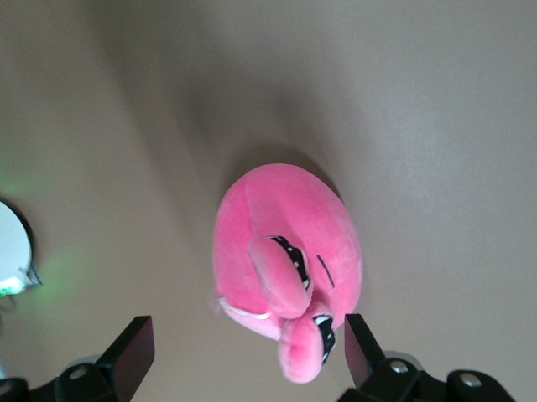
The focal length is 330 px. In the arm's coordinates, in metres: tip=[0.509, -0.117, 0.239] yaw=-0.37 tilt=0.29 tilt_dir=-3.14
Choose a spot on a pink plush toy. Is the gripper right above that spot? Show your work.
Pink plush toy: pixel (288, 255)
Spot straight below the gripper: (274, 275)
Gap right in the image ≈ 0.005 m
Gap up in the image ≈ 0.006 m
Image right, in the arm's axes = (cos(yaw), sin(yaw)) = (cos(-0.37), sin(-0.37)) = (0.932, -0.362)
Image up, in the arm's axes = (-sin(yaw), cos(yaw)) = (0.362, 0.932)
Move = gap right × image right + gap up × image up = 0.005 × (0.932, -0.362) + 0.006 × (0.362, 0.932) = (0.007, 0.004) m
New position = tip + move = (0.509, -0.117) + (0.007, 0.004) = (0.516, -0.113) m
Length of the move = √(0.007² + 0.004²) = 0.008 m
Lined up (within 0.02 m)? 0.008 < 0.02, so yes
